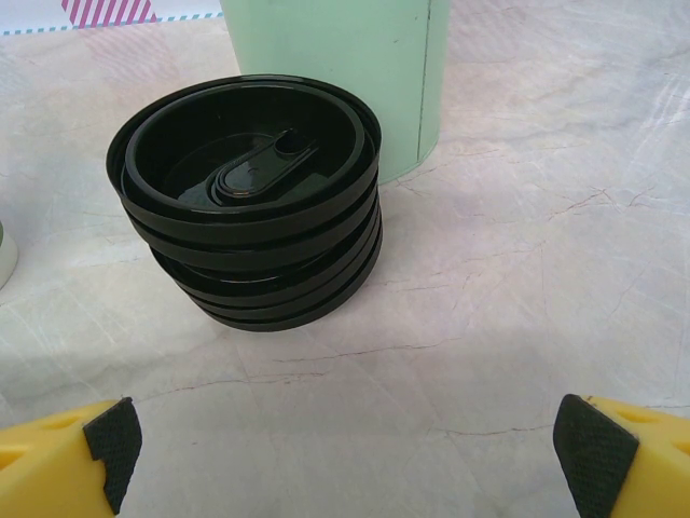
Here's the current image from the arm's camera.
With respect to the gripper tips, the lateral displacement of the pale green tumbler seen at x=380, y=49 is 1.4 cm right.
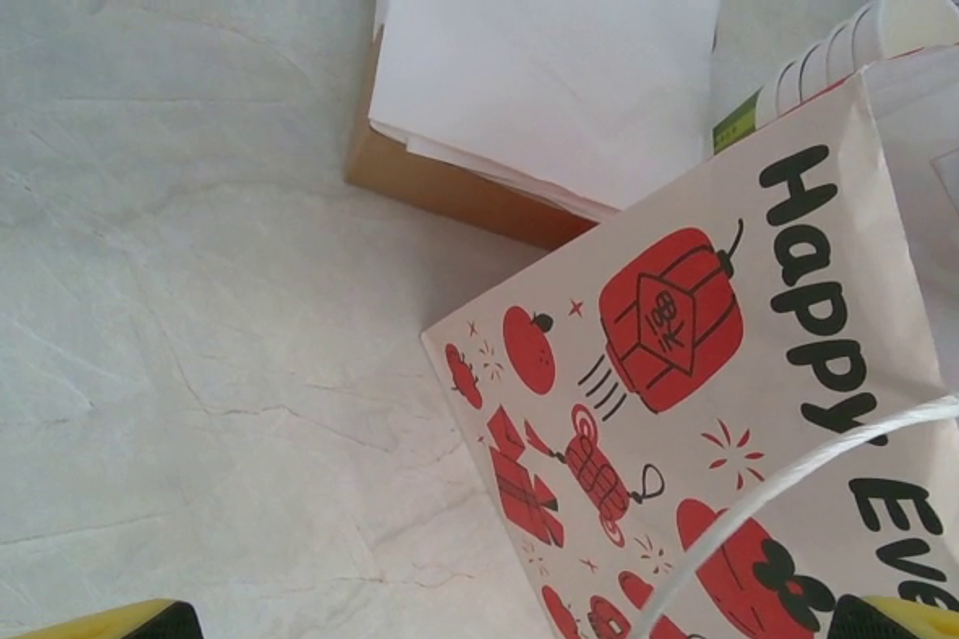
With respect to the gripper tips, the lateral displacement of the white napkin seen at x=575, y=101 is 3.6 cm right.
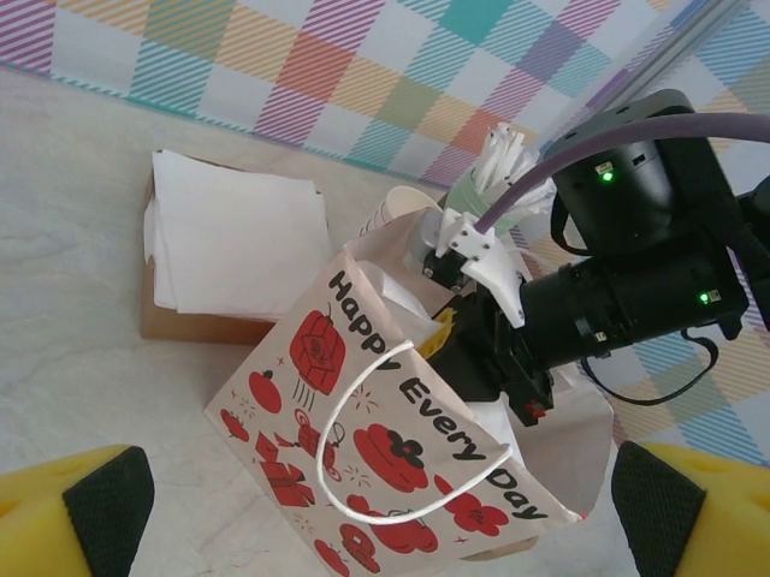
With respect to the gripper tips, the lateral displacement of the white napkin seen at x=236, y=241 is 15.0 cm left.
